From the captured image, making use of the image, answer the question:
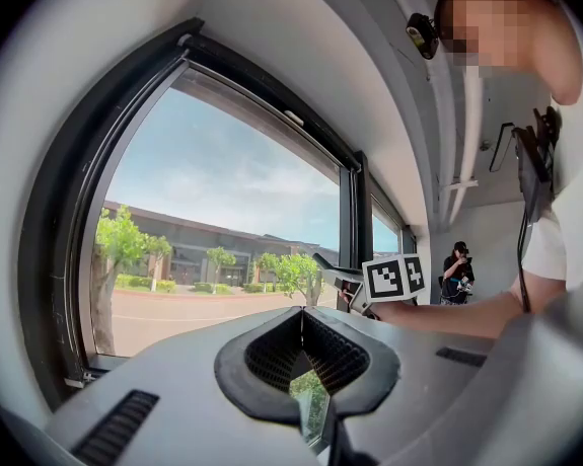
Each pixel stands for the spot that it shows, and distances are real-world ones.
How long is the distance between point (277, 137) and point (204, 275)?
504mm

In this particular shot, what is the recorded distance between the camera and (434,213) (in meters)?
1.81

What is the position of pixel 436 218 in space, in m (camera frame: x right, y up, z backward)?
(2.450, 0.253, -1.970)

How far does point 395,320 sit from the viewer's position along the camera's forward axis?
7.93 inches

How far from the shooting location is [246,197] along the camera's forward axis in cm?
42.2

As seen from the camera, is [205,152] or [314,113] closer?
[205,152]

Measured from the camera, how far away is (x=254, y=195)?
1.438ft

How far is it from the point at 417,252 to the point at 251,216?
322.0cm

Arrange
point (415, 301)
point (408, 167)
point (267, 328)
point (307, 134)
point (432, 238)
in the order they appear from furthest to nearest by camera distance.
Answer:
point (432, 238) > point (408, 167) > point (307, 134) > point (415, 301) > point (267, 328)

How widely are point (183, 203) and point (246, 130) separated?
0.988 ft

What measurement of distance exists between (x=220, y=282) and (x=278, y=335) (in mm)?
330

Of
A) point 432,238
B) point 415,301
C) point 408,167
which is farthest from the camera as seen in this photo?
point 432,238

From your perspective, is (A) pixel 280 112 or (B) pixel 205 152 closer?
(B) pixel 205 152

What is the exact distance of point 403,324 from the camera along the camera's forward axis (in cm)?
19.2

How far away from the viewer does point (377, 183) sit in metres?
1.01

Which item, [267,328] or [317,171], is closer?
[267,328]

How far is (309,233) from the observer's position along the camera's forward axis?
574 millimetres

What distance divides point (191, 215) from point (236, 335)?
0.34 meters

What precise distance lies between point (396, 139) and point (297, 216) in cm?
64.0

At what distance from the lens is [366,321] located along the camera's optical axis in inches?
3.10

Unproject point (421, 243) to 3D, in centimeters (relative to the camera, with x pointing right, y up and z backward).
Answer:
(246.5, -20.5, -235.5)

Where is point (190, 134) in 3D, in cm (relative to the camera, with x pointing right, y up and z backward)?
(-26.3, 25.2, -31.5)

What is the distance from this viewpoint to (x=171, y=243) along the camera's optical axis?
0.29 metres
